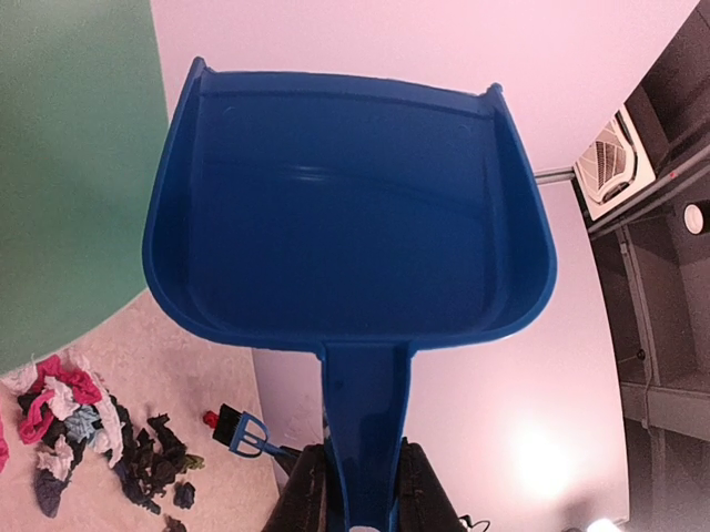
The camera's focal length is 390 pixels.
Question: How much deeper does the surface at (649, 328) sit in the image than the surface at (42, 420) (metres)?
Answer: It's 2.266 meters farther away.

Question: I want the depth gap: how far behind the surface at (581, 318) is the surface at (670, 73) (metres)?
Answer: by 1.181 meters

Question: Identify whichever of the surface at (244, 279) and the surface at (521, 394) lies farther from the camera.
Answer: The surface at (521, 394) is farther.

